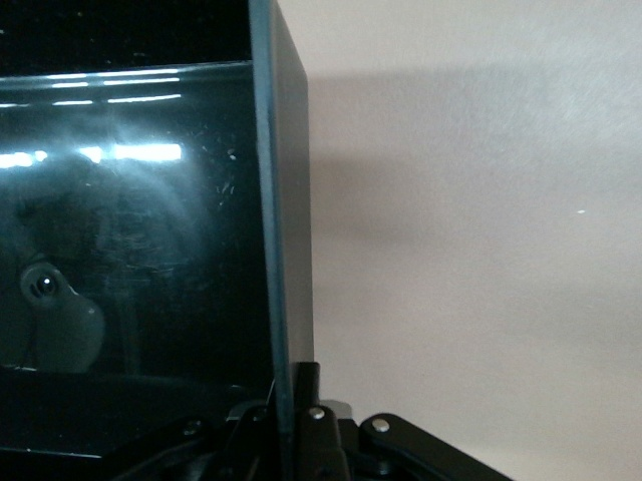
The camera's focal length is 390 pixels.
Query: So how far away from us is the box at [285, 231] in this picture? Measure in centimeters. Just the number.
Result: 11
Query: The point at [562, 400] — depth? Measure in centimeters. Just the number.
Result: 26
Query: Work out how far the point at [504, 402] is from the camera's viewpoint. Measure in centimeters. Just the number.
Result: 27
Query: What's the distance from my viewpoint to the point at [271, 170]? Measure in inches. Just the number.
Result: 4
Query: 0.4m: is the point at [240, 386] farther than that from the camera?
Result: no
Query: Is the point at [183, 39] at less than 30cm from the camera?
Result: yes
